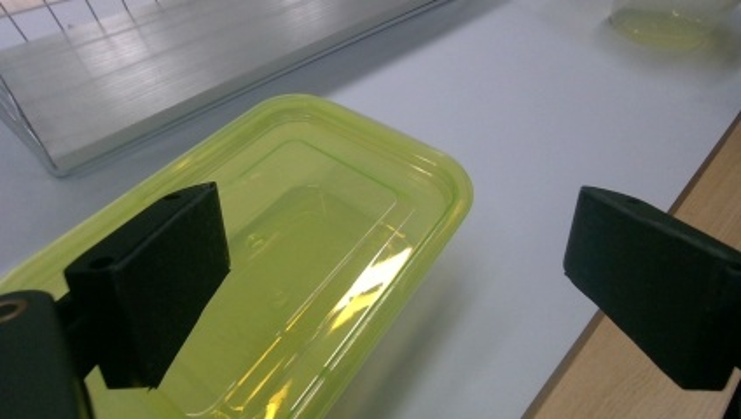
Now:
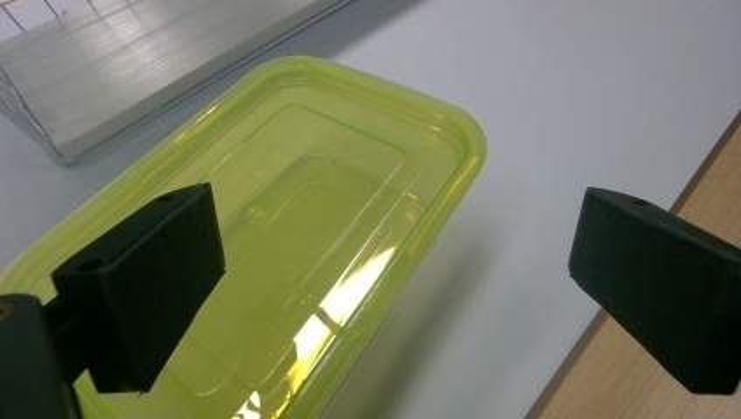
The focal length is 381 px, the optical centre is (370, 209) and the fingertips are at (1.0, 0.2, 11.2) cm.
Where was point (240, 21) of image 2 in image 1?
[245, 53]
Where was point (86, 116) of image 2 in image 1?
[85, 130]
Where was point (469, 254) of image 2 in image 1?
[449, 294]
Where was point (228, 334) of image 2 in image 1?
[215, 357]
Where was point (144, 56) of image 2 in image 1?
[147, 77]
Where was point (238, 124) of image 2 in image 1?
[237, 151]
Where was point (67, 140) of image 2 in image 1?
[64, 152]
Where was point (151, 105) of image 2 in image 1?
[151, 125]
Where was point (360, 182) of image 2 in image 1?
[353, 216]
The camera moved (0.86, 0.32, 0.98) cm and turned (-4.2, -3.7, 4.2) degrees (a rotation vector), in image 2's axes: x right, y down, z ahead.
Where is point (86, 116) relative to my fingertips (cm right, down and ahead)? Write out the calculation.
In image 1: (85, 130)
Lens distortion: small
With the camera's turn undone = (85, 130) rotated by (4.2, 3.7, -4.2) degrees = (112, 124)
Disparity in x = 112 − 86 = 26 px
Pixels from centre = 112 − 370 = -258 px
Depth = (focal length × move right − pixels from centre × move ahead) ÷ disparity = (381 × 0.86 − (-258) × 0.98) ÷ 26 = (327.66 − (-252.84)) ÷ 26 = 580.5 ÷ 26 = 22.3 cm
Right of the camera ≈ -16.8 cm
Down from the camera ≈ -5.6 cm
From the fingertips = (right, down, depth) − fingertips = (-16.8, -5.6, 22.3) − (1.0, 0.2, 11.2) = (-17.8, -5.8, 11.1) cm
Between the fingers? no
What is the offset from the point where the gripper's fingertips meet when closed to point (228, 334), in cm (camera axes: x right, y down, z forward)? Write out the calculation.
In image 1: (215, 357)
Lens distortion: small
With the camera's turn undone = (215, 357) rotated by (4.2, 3.7, -4.2) degrees = (256, 332)
Disparity in x = 256 − 228 = 28 px
Pixels from centre = 256 − 370 = -114 px
Depth = (focal length × move right − pixels from centre × move ahead) ÷ disparity = (381 × 0.86 − (-114) × 0.98) ÷ 28 = (327.66 − (-111.72)) ÷ 28 = 439.38 ÷ 28 = 15.7 cm
Right of the camera = (x − centre x) × depth ÷ focal length = (228 − 370) × 15.7 ÷ 381 = -5.9 cm
Down from the camera = (y − centre y) × depth ÷ focal length = (334 − 209) × 15.7 ÷ 381 = 5.2 cm
From the fingertips = (right, down, depth) − fingertips = (-5.9, 5.2, 15.7) − (1.0, 0.2, 11.2) = (-6.9, 5.0, 4.5) cm
Between the fingers? no
